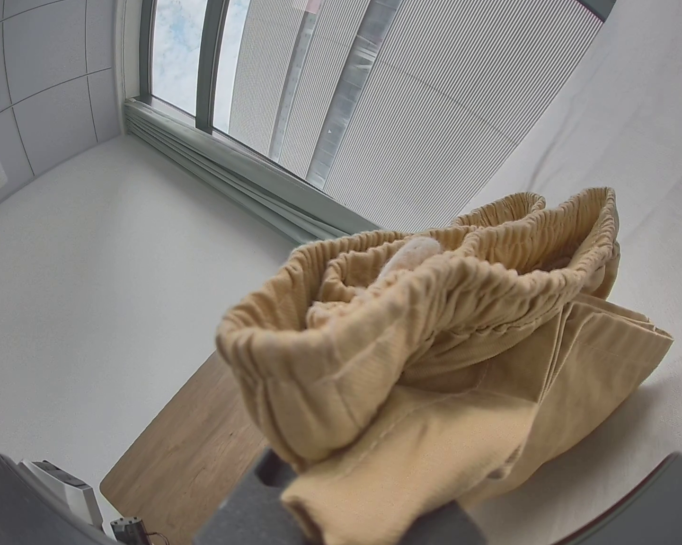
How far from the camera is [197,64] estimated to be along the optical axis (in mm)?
1124

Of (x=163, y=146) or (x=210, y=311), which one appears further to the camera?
(x=163, y=146)

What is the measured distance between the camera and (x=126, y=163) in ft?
4.31

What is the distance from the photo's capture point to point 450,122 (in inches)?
30.72

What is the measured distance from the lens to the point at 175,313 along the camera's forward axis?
939 millimetres

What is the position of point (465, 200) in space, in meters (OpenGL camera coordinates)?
(0.512, 0.292, -0.917)

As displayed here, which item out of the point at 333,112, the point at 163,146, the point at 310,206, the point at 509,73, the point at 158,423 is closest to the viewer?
the point at 509,73

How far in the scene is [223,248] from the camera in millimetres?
1210

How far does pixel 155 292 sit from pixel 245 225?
610 millimetres

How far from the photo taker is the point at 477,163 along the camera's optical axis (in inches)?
32.12

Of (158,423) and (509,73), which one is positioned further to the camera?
(158,423)

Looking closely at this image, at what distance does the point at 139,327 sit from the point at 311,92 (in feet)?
4.23

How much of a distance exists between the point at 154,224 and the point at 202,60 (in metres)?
1.01

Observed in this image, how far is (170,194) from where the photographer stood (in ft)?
4.23

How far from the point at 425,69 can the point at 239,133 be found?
3.552 feet

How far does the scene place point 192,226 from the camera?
1215 mm

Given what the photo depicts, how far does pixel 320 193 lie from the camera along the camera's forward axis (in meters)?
1.11

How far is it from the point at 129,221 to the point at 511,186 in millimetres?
1729

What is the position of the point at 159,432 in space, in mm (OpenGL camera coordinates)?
(-640, -572, -650)

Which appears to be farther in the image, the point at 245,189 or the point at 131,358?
the point at 245,189

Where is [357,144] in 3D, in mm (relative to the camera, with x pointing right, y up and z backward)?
(75, 566, -1005)

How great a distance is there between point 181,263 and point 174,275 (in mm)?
73

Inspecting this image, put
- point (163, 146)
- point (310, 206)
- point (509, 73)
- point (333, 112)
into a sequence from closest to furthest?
point (509, 73), point (333, 112), point (310, 206), point (163, 146)
